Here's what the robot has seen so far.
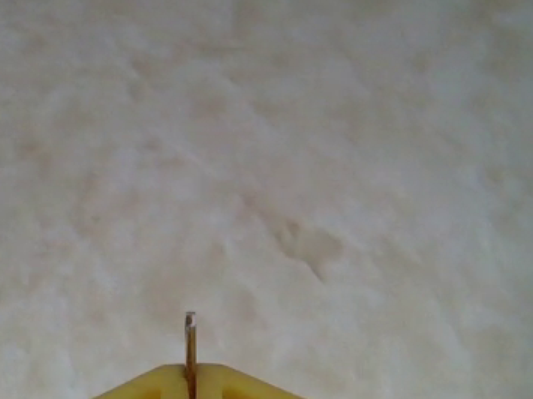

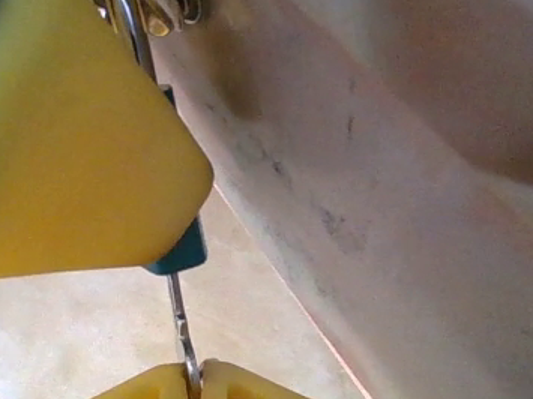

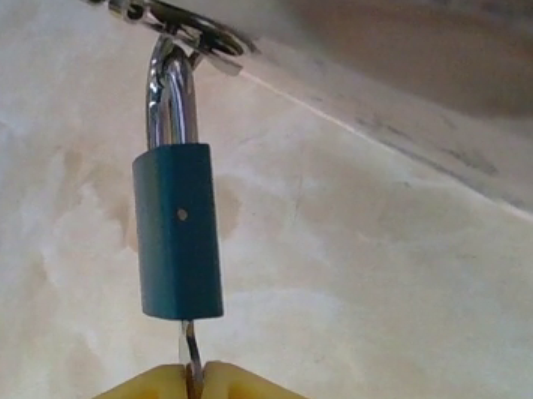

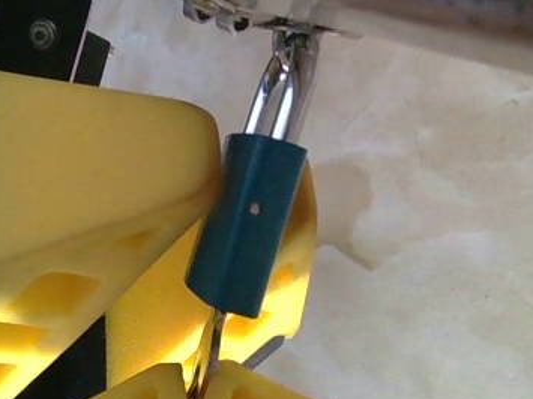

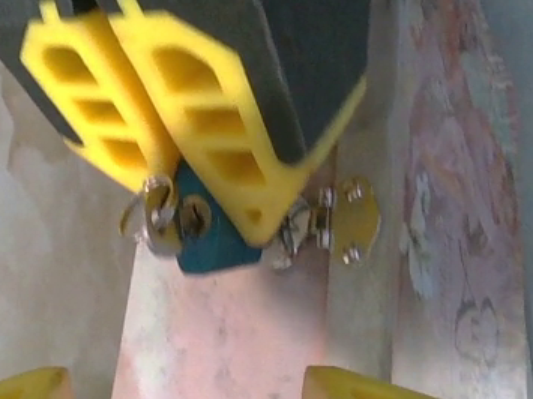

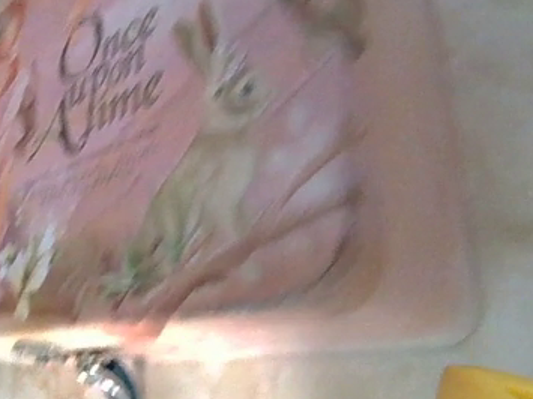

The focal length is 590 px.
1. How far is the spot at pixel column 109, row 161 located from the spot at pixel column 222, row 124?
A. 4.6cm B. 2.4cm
A
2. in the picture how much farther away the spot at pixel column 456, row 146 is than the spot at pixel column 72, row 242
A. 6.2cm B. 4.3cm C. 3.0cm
C
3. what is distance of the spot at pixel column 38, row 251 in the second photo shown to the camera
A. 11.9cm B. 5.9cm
B
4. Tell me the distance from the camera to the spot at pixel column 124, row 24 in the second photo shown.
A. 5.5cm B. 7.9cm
B
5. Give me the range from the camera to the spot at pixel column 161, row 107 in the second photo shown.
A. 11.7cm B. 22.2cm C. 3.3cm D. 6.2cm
D
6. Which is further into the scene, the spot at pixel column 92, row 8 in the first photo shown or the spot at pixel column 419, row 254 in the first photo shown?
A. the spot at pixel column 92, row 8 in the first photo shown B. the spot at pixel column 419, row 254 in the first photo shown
A
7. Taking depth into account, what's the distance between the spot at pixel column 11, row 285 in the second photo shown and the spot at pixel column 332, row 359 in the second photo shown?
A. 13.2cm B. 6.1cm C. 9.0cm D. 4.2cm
C
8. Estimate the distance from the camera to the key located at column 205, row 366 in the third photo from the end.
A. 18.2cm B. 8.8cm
B
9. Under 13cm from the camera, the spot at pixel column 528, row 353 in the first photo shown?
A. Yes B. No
B
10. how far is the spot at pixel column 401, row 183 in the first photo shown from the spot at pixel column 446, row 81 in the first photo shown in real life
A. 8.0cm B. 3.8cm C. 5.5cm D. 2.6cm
A
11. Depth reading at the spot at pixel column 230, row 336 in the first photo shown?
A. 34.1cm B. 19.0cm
A
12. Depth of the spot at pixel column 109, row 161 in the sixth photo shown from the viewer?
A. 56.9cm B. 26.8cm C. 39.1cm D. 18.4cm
D
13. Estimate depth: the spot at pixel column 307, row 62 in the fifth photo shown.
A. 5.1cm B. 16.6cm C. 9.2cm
C
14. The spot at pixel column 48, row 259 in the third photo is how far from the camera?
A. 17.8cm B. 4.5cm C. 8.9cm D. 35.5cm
A
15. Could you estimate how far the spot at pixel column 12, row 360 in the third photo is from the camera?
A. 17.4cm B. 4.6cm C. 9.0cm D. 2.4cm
A
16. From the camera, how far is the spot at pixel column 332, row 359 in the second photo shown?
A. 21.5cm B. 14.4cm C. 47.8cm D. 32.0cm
B
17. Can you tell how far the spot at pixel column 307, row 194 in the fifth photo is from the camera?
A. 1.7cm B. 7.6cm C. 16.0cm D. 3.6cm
C
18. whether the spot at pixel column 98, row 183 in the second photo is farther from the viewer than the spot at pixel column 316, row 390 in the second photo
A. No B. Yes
A
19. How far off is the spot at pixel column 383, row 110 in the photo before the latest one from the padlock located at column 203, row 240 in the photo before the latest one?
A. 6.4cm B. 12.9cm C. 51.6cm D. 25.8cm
A
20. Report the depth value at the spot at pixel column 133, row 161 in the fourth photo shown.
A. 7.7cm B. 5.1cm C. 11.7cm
A
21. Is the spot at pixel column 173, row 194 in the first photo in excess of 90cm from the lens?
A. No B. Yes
A
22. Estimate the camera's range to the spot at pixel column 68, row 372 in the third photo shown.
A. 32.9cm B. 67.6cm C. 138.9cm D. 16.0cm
D
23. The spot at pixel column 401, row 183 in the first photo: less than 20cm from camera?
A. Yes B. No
B
